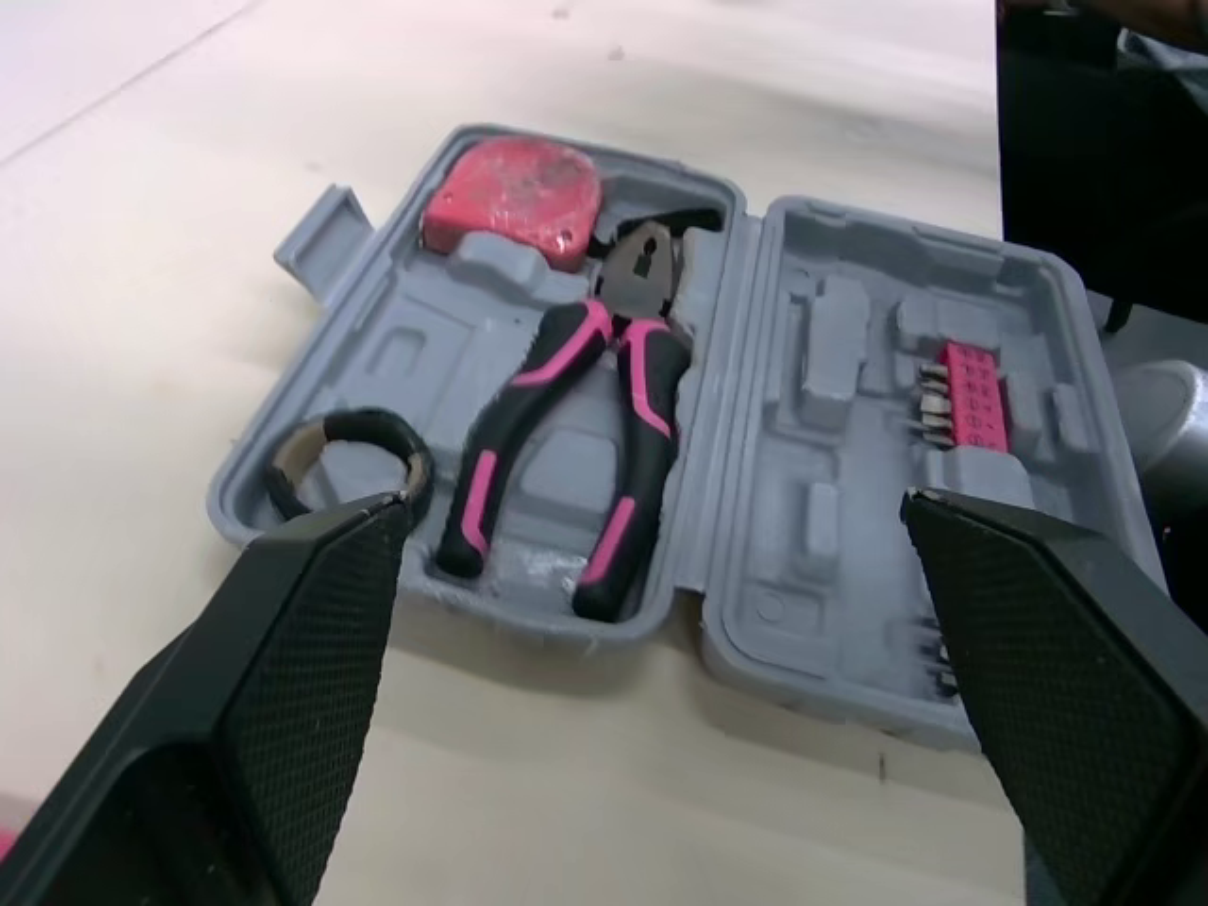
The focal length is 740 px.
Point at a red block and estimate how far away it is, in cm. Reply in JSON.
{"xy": [525, 189], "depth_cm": 27.0}
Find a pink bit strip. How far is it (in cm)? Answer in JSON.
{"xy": [597, 321], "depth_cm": 23.3}
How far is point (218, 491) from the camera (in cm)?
18.5
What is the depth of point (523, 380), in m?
0.22
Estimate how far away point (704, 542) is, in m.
0.19
